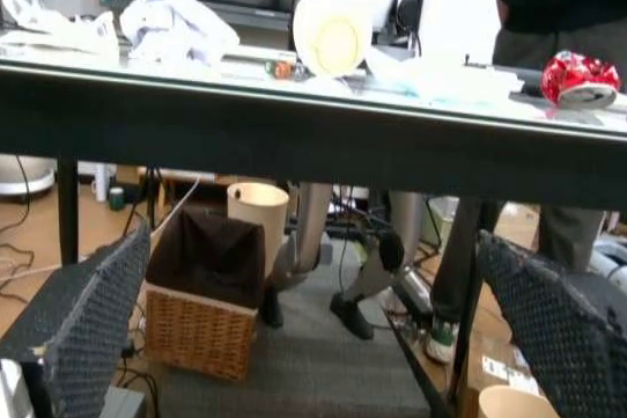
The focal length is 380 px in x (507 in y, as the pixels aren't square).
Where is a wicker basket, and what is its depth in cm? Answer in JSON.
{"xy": [199, 334], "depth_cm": 101.6}
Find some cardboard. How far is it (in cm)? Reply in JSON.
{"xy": [489, 356], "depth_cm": 111.9}
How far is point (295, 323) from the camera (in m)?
1.317
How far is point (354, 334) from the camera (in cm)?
130.5
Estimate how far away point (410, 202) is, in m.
1.074
